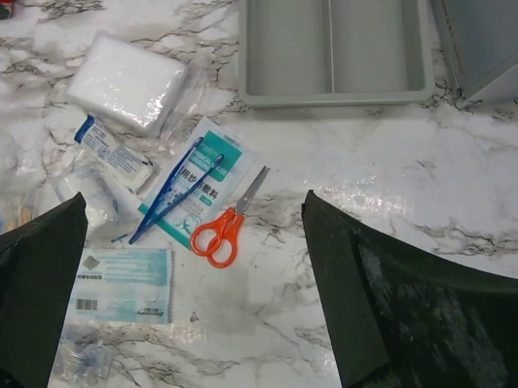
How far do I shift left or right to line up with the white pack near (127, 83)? 64 mm left
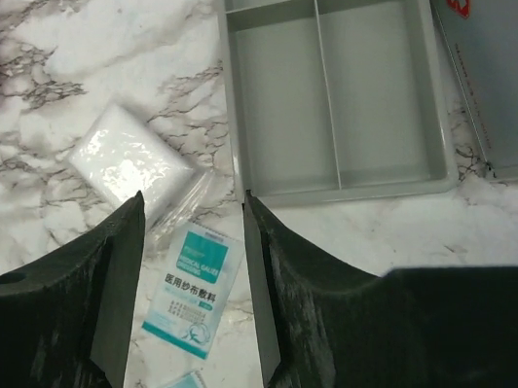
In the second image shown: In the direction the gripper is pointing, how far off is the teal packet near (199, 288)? 36 mm
